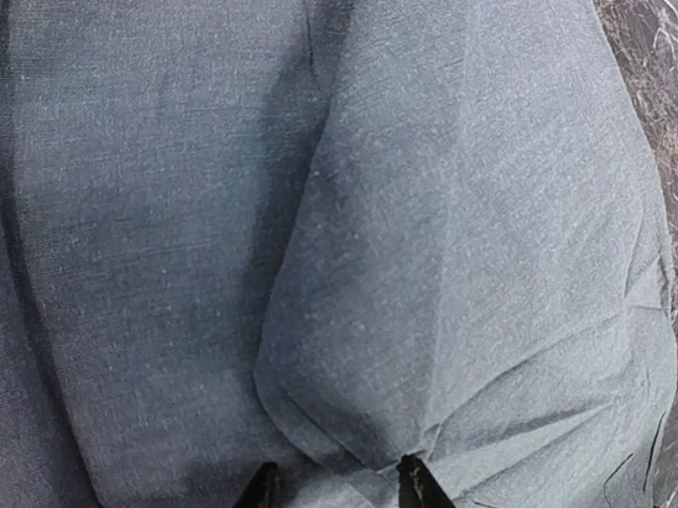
Length of the straight line joining the grey cloth @ (442, 265) and the point at (223, 161)? Measure in centimeters. Reply in plain English.
=> I get 6.3 centimetres.
how far away is the point at (241, 244) from the camera in this shot
Measure in centimeters. Reply in plain English.
=> Maybe 10.0 centimetres.
I want to know how far the grey cloth @ (442, 265) is from the camera. Measure in centimeters. Reply in plain English.
=> The grey cloth @ (442, 265) sits about 11.3 centimetres away.
Of the point at (313, 446) and the point at (481, 373), which sits deeper in the scene? Reply in plain English.
=> The point at (481, 373), I'd say.
